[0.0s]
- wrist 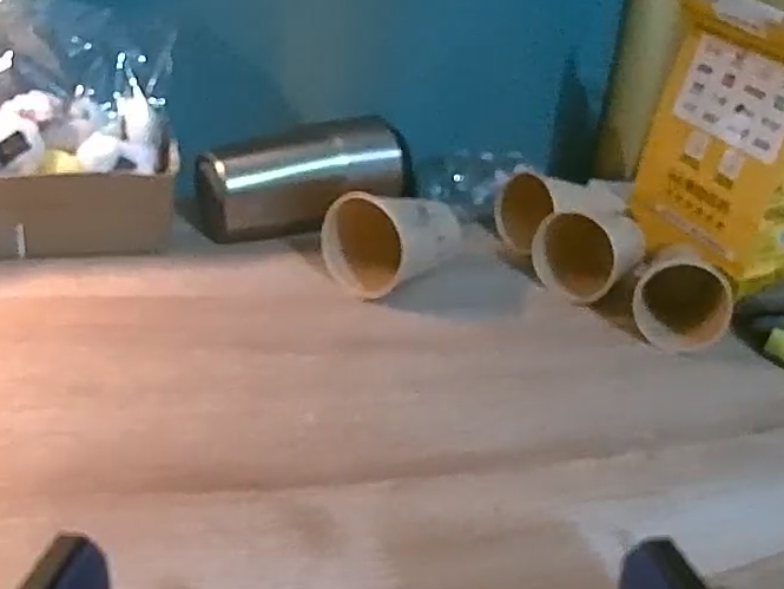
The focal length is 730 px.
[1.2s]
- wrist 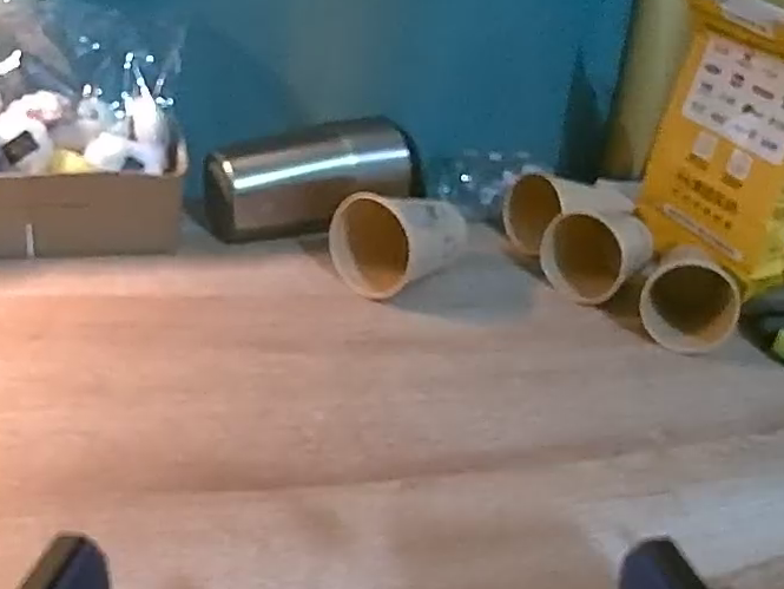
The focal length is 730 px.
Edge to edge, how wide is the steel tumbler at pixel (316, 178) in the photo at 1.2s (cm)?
7.9 cm
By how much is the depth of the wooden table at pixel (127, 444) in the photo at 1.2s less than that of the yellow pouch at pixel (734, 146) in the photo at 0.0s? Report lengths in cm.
17.1 cm
